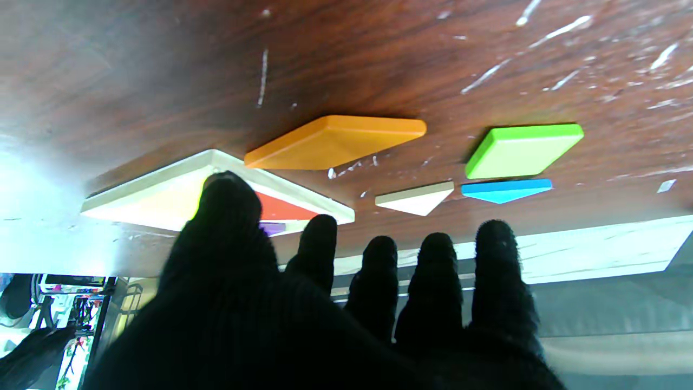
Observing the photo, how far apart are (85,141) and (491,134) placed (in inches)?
8.11

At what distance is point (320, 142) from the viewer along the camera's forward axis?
0.148m

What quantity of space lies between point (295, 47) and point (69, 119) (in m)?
0.110

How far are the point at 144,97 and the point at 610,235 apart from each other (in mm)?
608

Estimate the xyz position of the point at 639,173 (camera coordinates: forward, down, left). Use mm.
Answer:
(229, -13, -228)

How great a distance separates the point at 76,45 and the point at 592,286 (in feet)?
2.054

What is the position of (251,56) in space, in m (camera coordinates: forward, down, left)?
(0.105, -0.048, 0.035)

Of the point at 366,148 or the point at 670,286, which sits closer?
the point at 366,148

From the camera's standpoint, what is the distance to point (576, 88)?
0.426 ft

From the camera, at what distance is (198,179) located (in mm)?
171

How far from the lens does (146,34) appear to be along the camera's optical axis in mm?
94

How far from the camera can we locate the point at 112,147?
148mm

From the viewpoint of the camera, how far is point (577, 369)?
43.1 centimetres

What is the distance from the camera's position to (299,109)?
134 mm

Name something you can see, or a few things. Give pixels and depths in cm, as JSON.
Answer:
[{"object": "green square", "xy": [523, 150], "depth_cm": 16.4}]

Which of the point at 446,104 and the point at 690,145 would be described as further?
the point at 690,145

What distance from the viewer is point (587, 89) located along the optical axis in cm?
13.1

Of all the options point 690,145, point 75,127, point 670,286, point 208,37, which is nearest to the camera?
point 208,37
